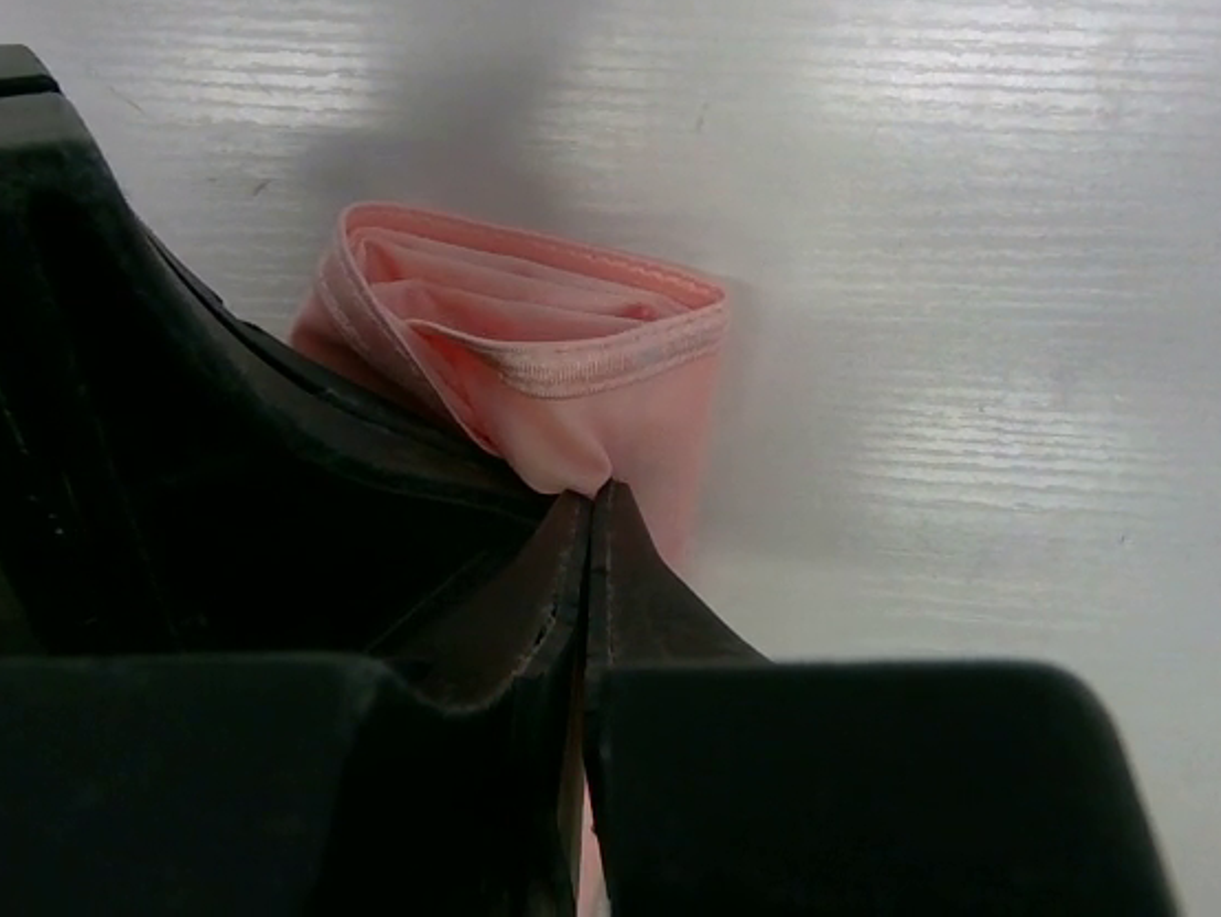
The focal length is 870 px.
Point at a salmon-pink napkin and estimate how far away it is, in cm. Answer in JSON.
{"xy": [567, 353], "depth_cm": 14.5}
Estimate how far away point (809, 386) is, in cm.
16.8
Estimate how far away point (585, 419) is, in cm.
14.8
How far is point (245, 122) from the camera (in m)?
0.168
